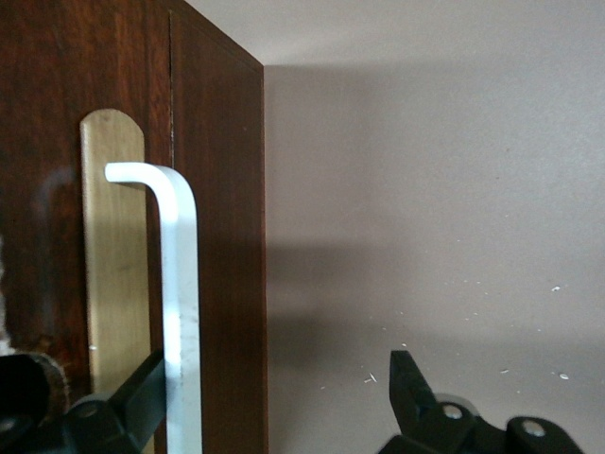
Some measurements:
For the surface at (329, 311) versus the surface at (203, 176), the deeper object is the surface at (329, 311).
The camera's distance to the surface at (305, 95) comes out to 271 mm.
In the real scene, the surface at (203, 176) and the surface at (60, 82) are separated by 88 mm, point to point.
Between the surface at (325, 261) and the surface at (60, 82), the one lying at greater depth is the surface at (325, 261).
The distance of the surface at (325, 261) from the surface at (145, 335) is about 147 mm.
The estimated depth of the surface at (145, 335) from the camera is 155 mm.
